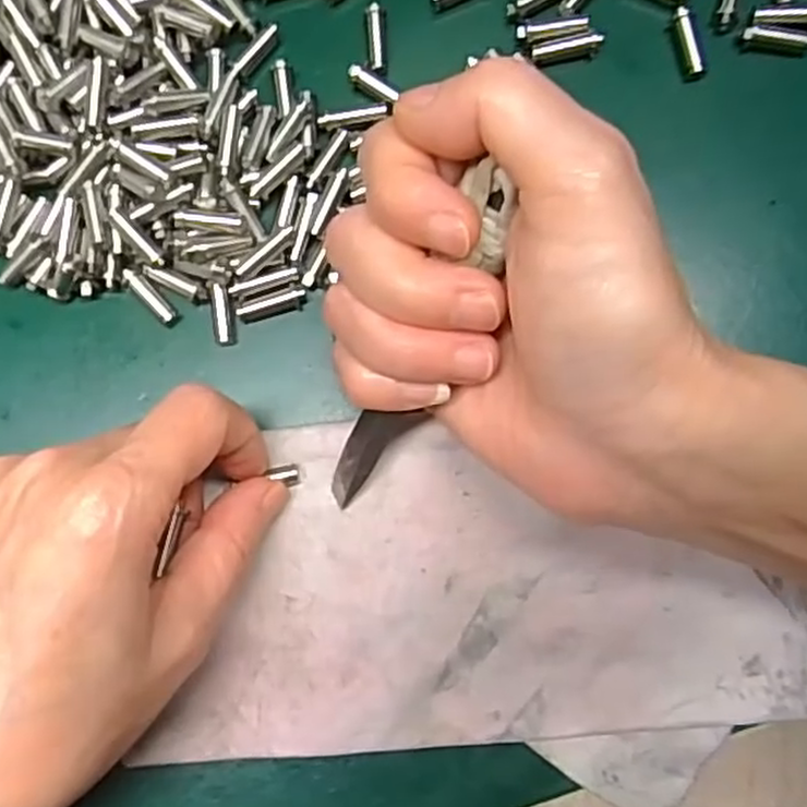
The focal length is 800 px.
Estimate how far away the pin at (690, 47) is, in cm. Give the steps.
Edge pixels: (678, 5), (695, 79)
True size ≈ 2.2 cm
Size in pixels = sqrt((695 - 678)^2 + (79 - 5)^2) = 76 px
Depth = focal length * true size / size in pixels = 800 * 2.2 / 76 = 23.2 cm
